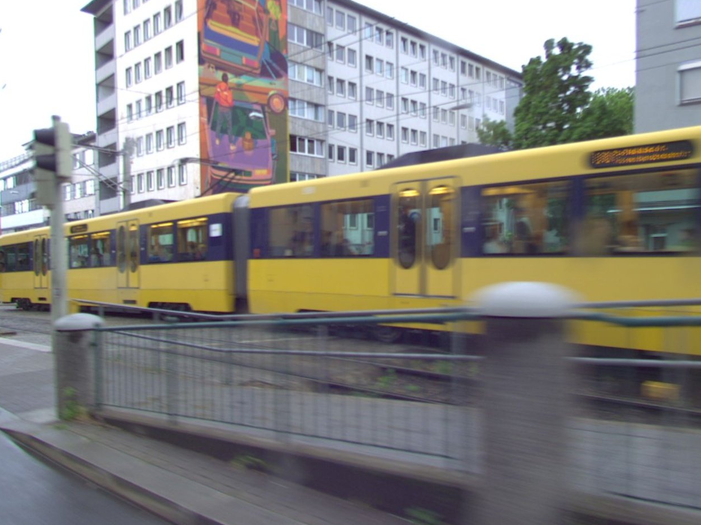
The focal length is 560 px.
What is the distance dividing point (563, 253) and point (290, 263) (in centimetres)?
637

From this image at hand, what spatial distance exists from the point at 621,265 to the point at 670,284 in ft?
2.18

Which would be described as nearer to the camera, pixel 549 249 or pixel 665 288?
pixel 665 288

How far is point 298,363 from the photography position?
12435mm

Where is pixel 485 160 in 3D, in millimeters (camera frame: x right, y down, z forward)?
(2353, -1735, 9833)

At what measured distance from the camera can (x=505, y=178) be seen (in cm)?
921

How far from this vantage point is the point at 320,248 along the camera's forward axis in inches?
483

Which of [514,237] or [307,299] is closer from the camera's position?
[514,237]

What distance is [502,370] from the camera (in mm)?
9760

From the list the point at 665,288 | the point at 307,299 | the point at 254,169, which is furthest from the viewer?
the point at 254,169

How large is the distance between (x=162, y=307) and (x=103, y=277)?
381cm

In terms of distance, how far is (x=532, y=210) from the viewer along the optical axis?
35.3 ft

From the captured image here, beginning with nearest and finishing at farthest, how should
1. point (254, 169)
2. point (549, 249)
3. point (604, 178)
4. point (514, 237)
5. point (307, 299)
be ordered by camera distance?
point (604, 178) → point (514, 237) → point (549, 249) → point (307, 299) → point (254, 169)

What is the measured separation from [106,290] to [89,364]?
29.9 ft

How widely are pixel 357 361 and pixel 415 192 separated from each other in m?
3.16

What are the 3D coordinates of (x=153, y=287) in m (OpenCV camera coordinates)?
(-5.82, 0.70, 16.57)

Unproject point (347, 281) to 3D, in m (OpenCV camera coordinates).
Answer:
(-0.06, 0.39, 11.48)

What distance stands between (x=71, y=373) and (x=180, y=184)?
32.2 meters

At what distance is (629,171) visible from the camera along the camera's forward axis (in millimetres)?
7924

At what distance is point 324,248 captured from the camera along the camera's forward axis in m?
11.9

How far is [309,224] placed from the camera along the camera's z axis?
14.9m

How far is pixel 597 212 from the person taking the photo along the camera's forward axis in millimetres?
8249

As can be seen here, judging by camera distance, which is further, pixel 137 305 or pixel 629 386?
pixel 137 305
